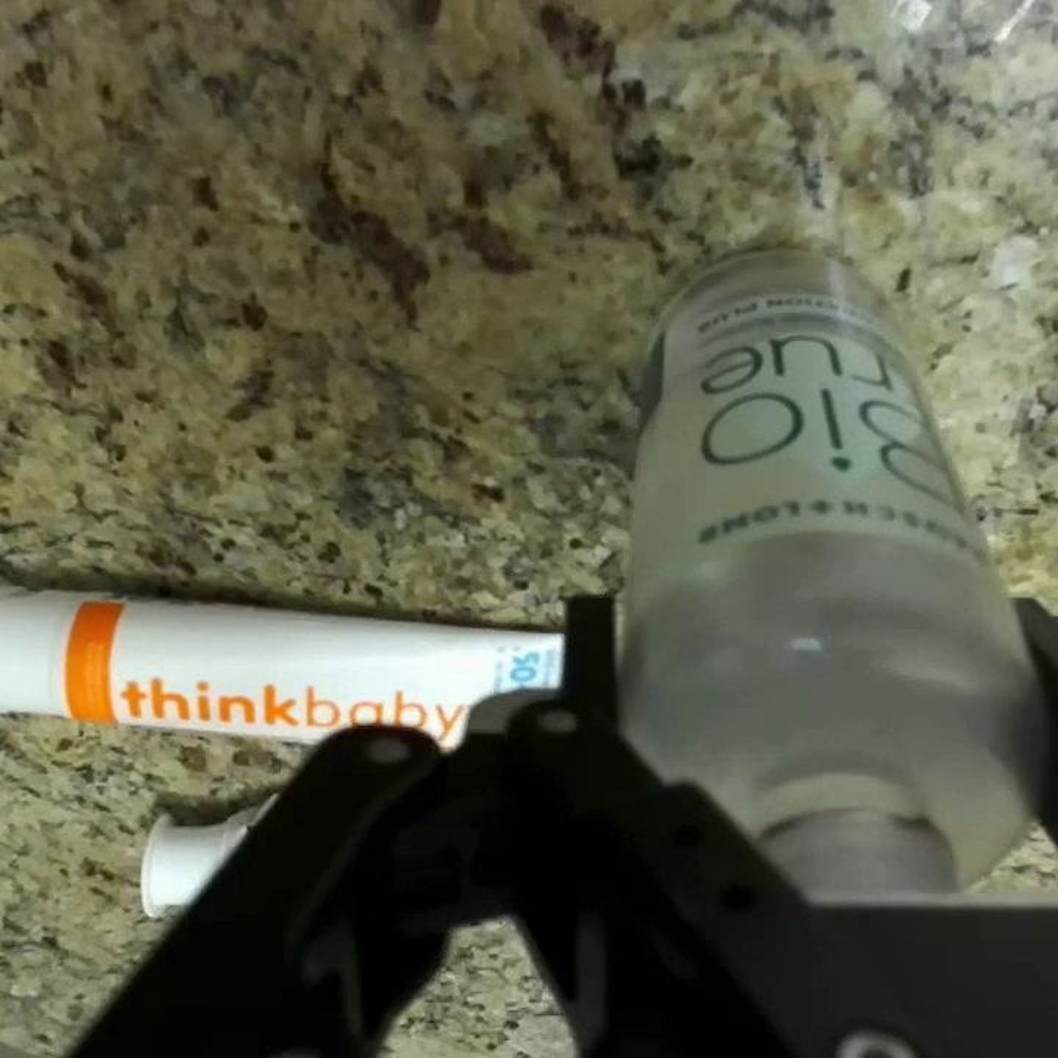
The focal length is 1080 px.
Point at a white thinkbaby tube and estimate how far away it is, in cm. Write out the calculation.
Pixel: (196, 666)
Edges: (250, 735), (261, 608)
Size in pixels = sqrt((261 - 250)**2 + (735 - 608)**2) = 127 px
Real size ~ 3.5 cm
Depth = focal length * real size / size in pixels = 1080 * 3.5 / 127 = 29.8 cm
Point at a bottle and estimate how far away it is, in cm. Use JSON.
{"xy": [829, 692], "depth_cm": 12.8}
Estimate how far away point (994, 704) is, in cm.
13.1
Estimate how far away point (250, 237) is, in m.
0.24
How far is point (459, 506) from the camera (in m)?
0.27
